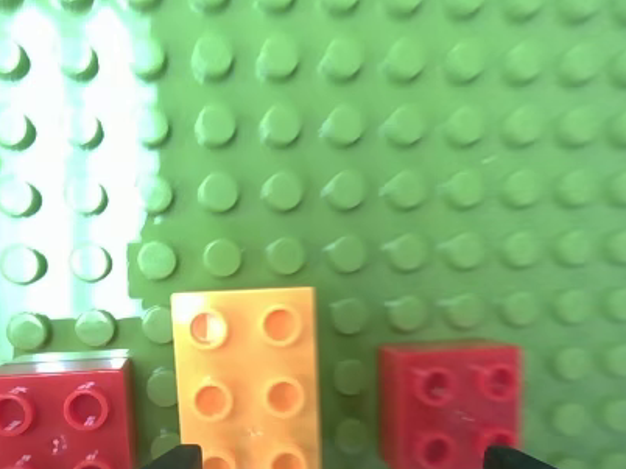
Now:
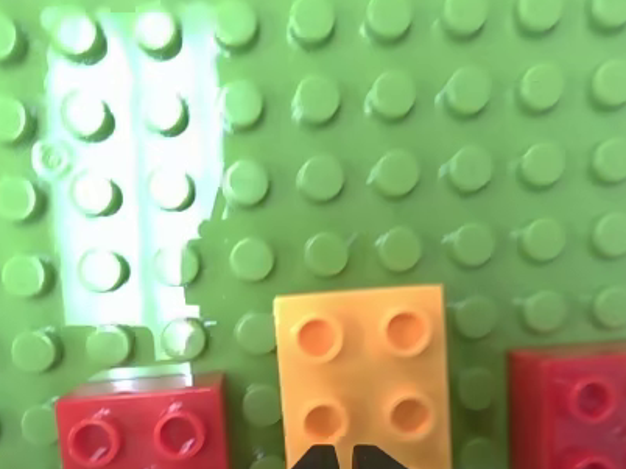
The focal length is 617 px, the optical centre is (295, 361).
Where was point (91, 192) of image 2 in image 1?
[13, 195]
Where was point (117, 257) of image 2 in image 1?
[36, 254]
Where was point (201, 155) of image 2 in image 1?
[114, 167]
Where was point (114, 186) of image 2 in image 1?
[34, 190]
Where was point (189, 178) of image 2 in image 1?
[102, 186]
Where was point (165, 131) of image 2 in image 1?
[83, 145]
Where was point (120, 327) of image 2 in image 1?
[38, 316]
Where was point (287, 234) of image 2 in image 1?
[188, 239]
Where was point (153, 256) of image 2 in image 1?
[69, 254]
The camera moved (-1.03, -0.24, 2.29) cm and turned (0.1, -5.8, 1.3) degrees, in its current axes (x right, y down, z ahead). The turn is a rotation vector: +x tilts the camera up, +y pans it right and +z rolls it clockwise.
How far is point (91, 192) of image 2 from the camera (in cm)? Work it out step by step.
Same point in image 1: (13, 195)
Lens distortion: small
Corrected for the turn = (13, 195) rotated by (-0.1, 5.8, -1.3) degrees = (82, 208)
Shift in y = 208 - 192 = 16 px
Pixels from centre = 208 - 361 = -153 px
Depth = (focal length * move down - pixels from centre * move ahead) / shift = (617 * (-0.24) - (-153) * 2.29) / 16 = (-148.08 - (-350.37)) / 16 = 202.29 / 16 = 12.6 cm
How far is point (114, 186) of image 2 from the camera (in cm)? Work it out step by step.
Same point in image 1: (34, 190)
Lens distortion: small
Corrected for the turn = (34, 190) rotated by (-0.1, 5.8, -1.3) degrees = (101, 202)
Shift in y = 202 - 186 = 16 px
Pixels from centre = 202 - 361 = -159 px
Depth = (focal length * move down - pixels from centre * move ahead) / shift = (617 * (-0.24) - (-159) * 2.29) / 16 = (-148.08 - (-364.11)) / 16 = 216.03 / 16 = 13.5 cm
